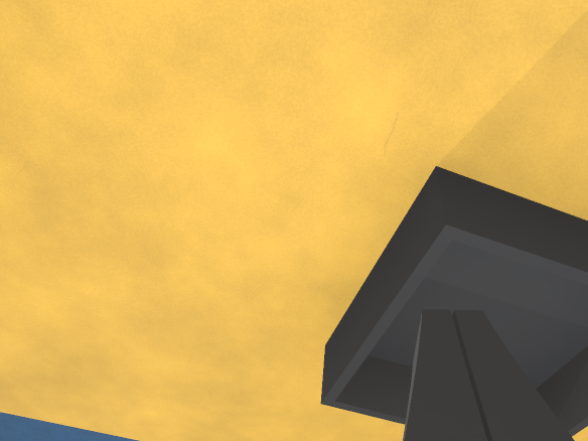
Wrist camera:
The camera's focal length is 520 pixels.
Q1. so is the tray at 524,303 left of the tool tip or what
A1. nope

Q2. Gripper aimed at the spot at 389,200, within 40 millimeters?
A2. yep

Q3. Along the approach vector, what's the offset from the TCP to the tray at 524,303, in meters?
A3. around 0.080 meters

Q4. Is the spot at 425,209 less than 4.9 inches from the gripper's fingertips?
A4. yep

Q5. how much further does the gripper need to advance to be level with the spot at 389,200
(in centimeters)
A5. around 8.4 centimeters

